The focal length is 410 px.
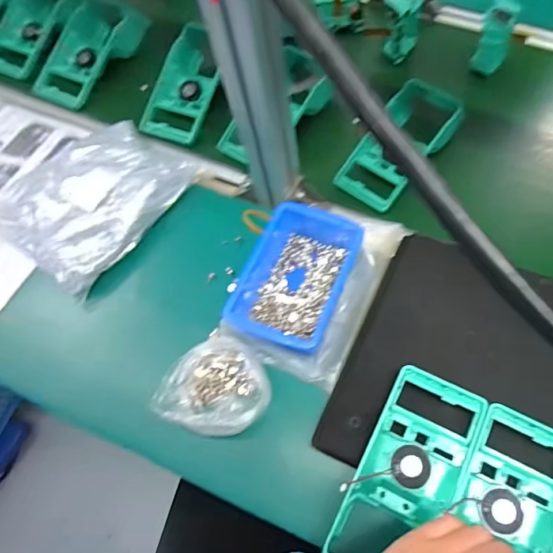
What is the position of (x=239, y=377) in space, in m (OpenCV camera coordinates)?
(-0.034, 0.105, 0.423)

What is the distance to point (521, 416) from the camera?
1.039 ft

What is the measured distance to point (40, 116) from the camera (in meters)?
0.638

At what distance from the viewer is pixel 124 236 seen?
19.79 inches

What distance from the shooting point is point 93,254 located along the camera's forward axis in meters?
0.493

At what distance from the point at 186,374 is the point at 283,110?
270 millimetres

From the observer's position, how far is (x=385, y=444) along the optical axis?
1.112ft

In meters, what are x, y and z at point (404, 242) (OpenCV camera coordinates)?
(0.147, -0.037, 0.449)

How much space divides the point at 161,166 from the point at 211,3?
0.758 feet

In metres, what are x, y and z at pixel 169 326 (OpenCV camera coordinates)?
(-0.142, 0.073, 0.595)

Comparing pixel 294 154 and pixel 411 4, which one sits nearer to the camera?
pixel 294 154

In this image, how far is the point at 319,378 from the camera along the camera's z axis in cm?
39.4

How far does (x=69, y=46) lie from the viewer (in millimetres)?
689

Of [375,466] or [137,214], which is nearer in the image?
[375,466]

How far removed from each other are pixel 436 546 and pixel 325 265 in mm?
292

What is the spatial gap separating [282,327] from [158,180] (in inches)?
9.19

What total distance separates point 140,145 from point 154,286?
0.190 m

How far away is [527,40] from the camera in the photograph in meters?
0.567

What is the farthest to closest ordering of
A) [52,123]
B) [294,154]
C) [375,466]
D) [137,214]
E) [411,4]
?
[52,123]
[411,4]
[137,214]
[294,154]
[375,466]

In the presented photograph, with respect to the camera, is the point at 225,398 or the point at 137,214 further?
the point at 137,214

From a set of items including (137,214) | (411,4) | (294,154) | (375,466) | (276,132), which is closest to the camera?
(375,466)

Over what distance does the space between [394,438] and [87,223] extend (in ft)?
1.332

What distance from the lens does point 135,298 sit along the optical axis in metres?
0.545
